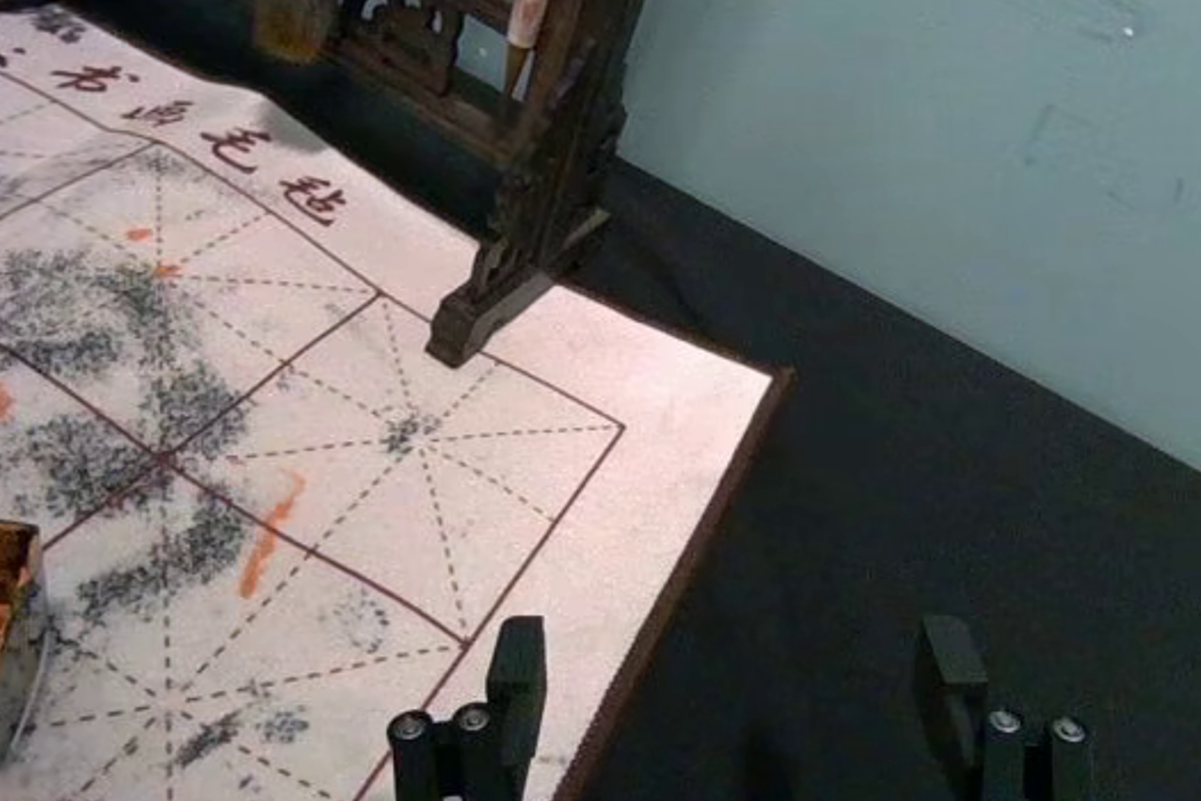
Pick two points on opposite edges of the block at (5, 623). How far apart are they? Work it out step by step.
Real span: about 5.0 cm
Opposite edges: (5, 520), (5, 758)
Span in pixels = 758 - 520 = 238 px
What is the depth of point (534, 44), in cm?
28.3
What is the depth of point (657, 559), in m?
0.278
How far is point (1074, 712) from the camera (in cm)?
28.3
